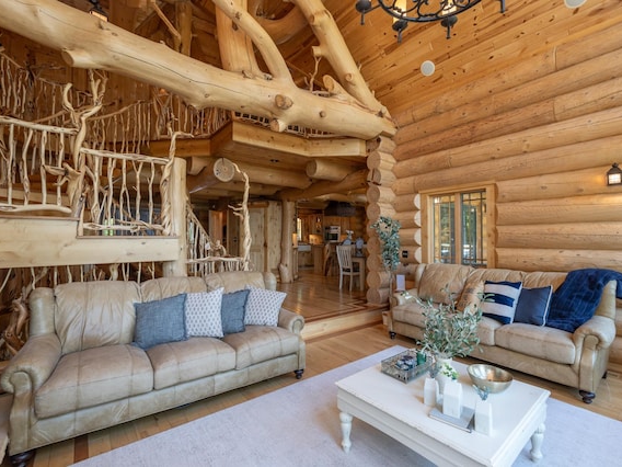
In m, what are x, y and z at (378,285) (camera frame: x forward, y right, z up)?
(5.37, 1.15, -0.89)

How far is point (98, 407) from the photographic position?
7.06 feet

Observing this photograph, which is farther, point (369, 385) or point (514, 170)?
point (514, 170)

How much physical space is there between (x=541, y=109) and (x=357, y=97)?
2.46m

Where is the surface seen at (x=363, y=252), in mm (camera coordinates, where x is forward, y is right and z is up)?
(7433, 1227, -452)

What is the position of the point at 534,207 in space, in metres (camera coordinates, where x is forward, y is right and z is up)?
(3.94, 2.80, 0.32)

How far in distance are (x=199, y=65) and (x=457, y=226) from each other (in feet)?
13.7

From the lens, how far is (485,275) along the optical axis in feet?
13.2

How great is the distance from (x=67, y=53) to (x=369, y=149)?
416cm

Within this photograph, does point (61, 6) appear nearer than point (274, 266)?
Yes

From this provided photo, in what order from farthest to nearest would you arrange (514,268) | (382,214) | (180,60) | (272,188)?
1. (272,188)
2. (382,214)
3. (514,268)
4. (180,60)

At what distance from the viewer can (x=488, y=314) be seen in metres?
3.46

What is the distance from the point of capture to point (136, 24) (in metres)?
6.18

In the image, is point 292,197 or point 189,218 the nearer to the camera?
point 189,218

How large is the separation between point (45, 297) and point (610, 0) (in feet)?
20.1

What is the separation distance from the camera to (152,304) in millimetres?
2841

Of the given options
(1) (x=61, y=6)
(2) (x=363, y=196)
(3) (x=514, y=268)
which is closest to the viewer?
(1) (x=61, y=6)

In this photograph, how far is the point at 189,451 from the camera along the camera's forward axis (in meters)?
2.09

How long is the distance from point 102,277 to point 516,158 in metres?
5.63

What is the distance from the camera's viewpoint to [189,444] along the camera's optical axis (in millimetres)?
2155

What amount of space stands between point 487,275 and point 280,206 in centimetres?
577

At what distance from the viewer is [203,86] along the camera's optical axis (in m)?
3.35

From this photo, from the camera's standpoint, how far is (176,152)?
5265 millimetres
